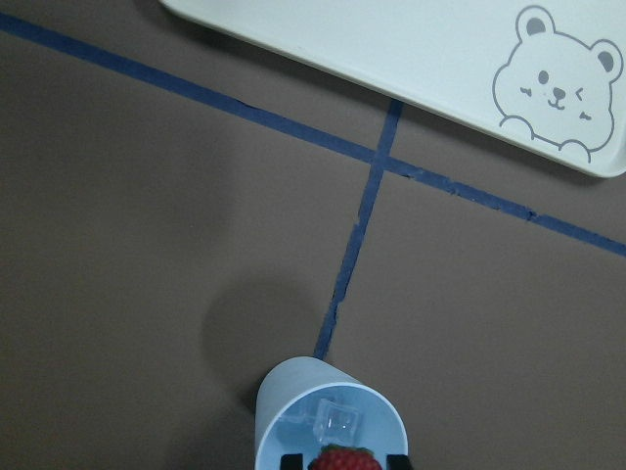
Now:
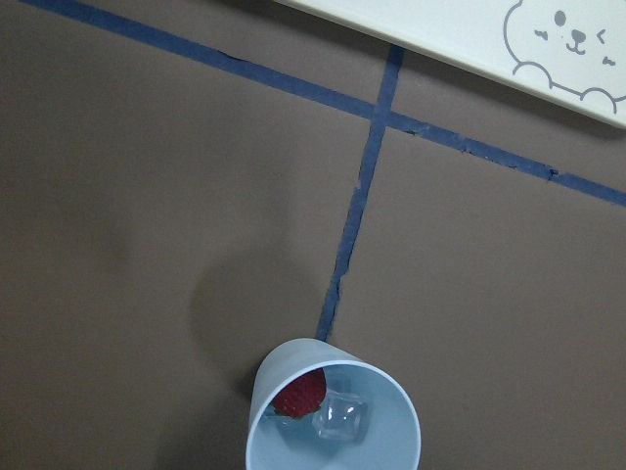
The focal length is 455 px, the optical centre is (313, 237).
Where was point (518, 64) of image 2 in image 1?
[505, 117]
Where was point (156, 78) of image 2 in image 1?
[182, 122]
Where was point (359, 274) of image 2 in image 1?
[355, 302]
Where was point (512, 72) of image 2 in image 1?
[498, 125]
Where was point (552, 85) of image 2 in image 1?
[533, 137]
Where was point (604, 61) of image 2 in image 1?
[581, 115]
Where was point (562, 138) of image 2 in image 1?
[541, 184]
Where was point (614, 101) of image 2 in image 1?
[589, 152]
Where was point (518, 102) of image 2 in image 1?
[503, 151]
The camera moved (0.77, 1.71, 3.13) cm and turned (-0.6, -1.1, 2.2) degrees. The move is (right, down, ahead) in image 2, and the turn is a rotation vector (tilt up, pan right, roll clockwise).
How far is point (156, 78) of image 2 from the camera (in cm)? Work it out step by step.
Match in image 1: (182, 122)
Lens distortion: small
Corrected for the turn = (182, 122) rotated by (0.6, 1.1, -2.2) degrees = (187, 122)
Shift in y = 122 - 78 = 44 px
Pixels from centre = 122 - 237 = -115 px
Depth = (focal length * move down - pixels from centre * move ahead) / shift = (455 * 1.71 - (-115) * 3.13) / 44 = (778.05 - (-359.95)) / 44 = 1138 / 44 = 25.9 cm
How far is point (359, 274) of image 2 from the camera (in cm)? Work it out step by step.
Match in image 1: (355, 302)
Lens distortion: small
Corrected for the turn = (355, 302) rotated by (0.6, 1.1, -2.2) degrees = (366, 295)
Shift in y = 295 - 274 = 21 px
Pixels from centre = 295 - 237 = 58 px
Depth = (focal length * move down - pixels from centre * move ahead) / shift = (455 * 1.71 - 58 * 3.13) / 21 = (778.05 - 181.54) / 21 = 596.51 / 21 = 28.4 cm
